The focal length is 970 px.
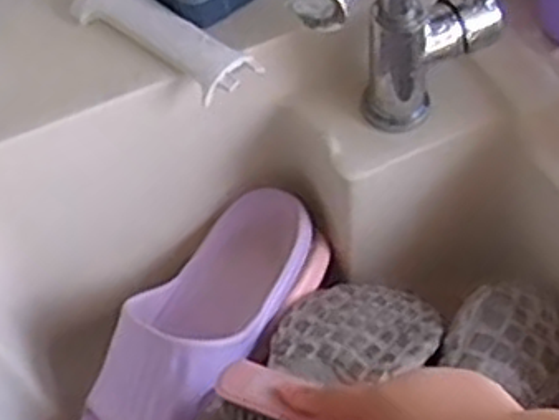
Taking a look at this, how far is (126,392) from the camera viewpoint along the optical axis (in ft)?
2.29

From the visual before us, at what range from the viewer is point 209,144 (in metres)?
0.73

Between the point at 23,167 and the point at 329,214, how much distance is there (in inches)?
9.32

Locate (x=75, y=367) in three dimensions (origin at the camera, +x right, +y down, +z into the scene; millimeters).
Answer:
(-166, 129, 812)

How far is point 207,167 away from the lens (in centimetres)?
75.3

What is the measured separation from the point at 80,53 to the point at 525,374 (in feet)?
1.30

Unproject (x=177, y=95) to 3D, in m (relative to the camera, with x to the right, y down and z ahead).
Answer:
(-0.071, -0.081, 0.687)

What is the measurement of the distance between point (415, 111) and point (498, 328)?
0.564ft

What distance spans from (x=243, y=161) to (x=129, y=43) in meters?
0.13

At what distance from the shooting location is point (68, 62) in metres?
0.69

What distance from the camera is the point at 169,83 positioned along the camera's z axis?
682 millimetres

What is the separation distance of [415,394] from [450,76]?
0.945 feet

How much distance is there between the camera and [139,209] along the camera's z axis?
754mm

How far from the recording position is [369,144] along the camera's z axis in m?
0.72

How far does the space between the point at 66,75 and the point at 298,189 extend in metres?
0.20

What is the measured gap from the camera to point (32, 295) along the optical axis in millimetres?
753

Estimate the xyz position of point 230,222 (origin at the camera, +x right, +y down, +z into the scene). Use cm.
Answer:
(-3.7, 1.0, 75.9)

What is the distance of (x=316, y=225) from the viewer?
30.57 inches
